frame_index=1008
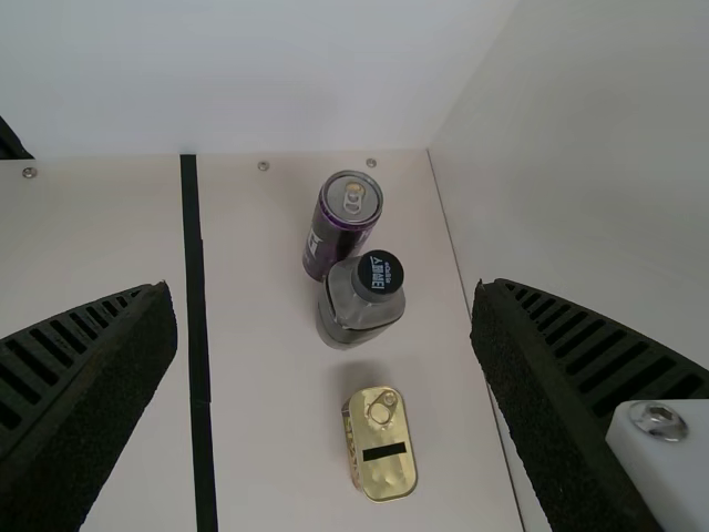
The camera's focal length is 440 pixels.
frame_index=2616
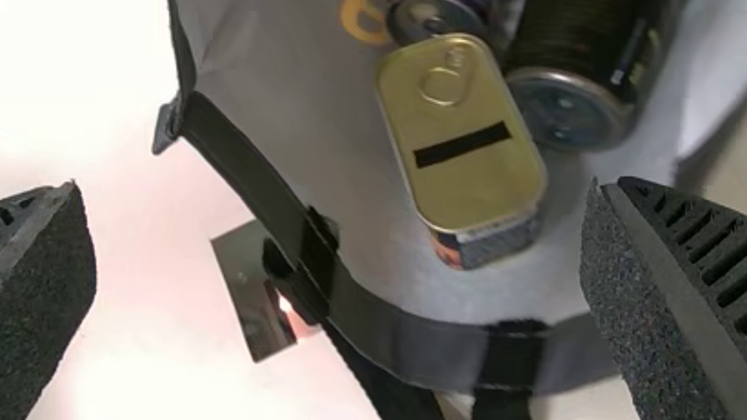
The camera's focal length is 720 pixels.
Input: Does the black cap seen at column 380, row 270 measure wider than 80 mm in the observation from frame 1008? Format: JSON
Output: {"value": false}
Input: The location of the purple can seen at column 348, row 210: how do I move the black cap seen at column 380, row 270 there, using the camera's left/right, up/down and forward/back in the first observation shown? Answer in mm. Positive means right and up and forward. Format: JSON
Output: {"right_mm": -26, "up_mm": 51, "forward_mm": 29}
